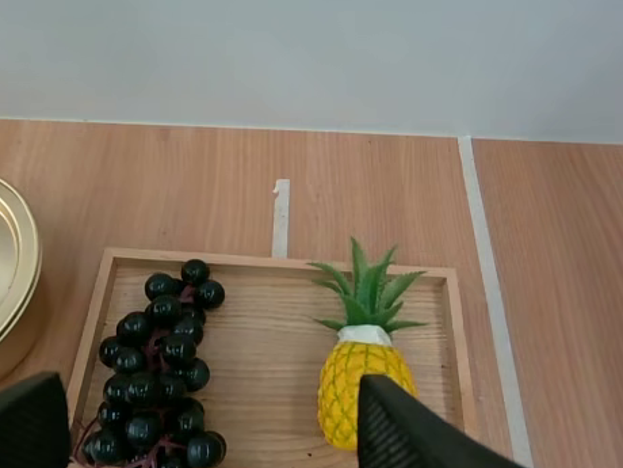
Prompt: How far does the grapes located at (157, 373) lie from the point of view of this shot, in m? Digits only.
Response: 0.302

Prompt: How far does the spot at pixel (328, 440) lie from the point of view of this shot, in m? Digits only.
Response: 0.305

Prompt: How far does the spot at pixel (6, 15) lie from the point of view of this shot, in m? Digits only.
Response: 0.377

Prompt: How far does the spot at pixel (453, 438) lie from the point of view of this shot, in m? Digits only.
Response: 0.084

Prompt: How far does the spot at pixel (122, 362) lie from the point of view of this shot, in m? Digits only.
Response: 0.304

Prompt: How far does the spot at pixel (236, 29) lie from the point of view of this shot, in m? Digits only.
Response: 0.393

